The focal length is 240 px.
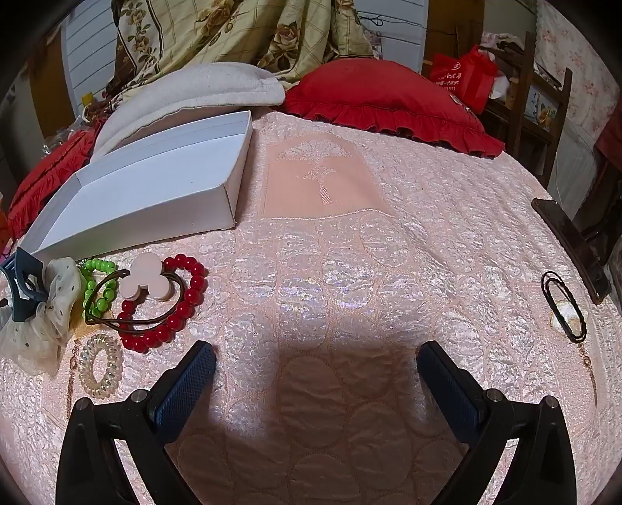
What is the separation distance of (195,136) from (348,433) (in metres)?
0.349

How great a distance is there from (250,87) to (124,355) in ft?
1.190

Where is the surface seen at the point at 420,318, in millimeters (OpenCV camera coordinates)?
(58, 23, 120)

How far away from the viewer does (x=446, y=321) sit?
0.388 feet

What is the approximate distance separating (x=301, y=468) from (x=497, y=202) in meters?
0.284

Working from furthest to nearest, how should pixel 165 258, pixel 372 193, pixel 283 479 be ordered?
pixel 372 193 → pixel 165 258 → pixel 283 479

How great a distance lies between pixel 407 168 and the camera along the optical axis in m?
0.215

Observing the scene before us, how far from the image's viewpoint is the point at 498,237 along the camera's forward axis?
6.31 inches

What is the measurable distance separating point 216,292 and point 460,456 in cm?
15.9

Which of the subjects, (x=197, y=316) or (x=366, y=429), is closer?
(x=366, y=429)

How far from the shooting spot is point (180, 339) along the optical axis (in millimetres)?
114

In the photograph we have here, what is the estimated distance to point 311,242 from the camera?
0.498 feet

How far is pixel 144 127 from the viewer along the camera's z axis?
25.7cm

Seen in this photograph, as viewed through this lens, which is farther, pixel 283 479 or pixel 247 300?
pixel 247 300

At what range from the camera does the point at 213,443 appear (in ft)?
0.273

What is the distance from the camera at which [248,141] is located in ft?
0.730

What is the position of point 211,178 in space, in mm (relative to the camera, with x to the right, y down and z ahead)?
(-97, -94, 202)

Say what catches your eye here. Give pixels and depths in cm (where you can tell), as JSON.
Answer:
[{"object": "clear coil tie", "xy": [100, 365]}, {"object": "red bead bracelet", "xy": [187, 299]}, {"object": "open white box", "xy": [156, 183], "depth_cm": 20.8}, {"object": "green bead bracelet", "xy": [102, 304]}, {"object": "black hair tie", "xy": [564, 307]}, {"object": "spotted scrunchie", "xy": [43, 330]}]
